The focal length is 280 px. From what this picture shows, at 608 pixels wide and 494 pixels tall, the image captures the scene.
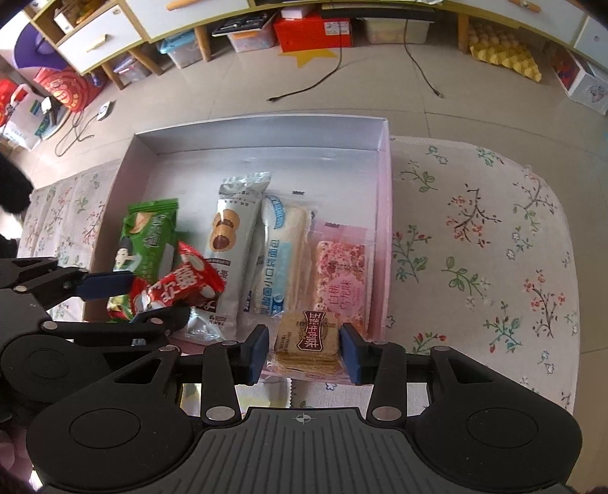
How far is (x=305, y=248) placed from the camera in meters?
0.205

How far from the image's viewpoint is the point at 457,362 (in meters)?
0.076

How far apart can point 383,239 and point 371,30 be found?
2.725ft

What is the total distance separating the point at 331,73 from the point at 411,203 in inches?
26.17

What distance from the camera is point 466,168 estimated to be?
0.224 metres

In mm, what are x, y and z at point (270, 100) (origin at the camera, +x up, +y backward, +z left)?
(443, -688, 94)

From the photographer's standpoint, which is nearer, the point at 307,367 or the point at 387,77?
the point at 307,367

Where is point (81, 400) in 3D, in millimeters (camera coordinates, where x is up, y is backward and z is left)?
(-35, -48, 56)

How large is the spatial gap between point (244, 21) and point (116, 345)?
0.944 metres

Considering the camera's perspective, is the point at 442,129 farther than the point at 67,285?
Yes

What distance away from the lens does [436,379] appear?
7.1 centimetres

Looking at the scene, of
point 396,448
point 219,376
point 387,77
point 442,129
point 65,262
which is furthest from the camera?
point 387,77

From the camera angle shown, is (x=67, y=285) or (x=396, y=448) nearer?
(x=396, y=448)

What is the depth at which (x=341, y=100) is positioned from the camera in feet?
2.134

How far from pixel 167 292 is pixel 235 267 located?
0.178 feet

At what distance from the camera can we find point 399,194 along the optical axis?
227 millimetres

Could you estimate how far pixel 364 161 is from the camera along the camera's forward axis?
23.8 centimetres

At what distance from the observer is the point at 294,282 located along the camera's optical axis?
0.200 metres

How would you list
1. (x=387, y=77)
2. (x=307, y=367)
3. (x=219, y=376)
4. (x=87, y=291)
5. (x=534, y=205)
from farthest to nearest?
1. (x=387, y=77)
2. (x=534, y=205)
3. (x=87, y=291)
4. (x=307, y=367)
5. (x=219, y=376)

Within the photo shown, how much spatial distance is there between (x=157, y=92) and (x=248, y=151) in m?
0.897

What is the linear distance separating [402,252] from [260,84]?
2.429 ft

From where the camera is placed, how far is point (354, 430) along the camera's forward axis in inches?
2.05

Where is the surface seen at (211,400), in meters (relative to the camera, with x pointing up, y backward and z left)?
(-0.034, -0.062, 0.023)
